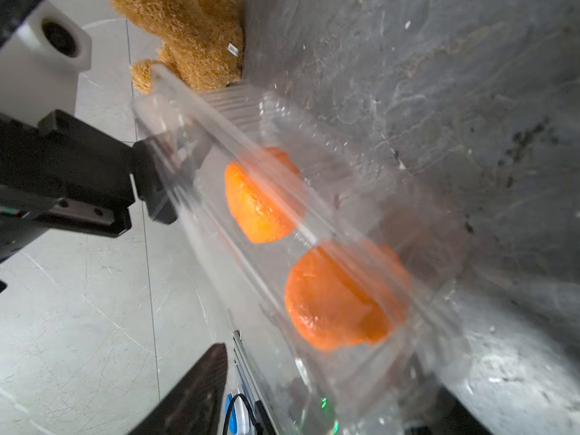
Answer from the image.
The TCP must translate sideways to align with the teddy bear, by 153 millimeters left.
Viewed through the wrist-mounted camera, the teddy bear is displaced vertically from the gripper's boresight by 152 millimeters up.
The remaining forward travel before the fingers are even with the teddy bear is 318 millimeters.
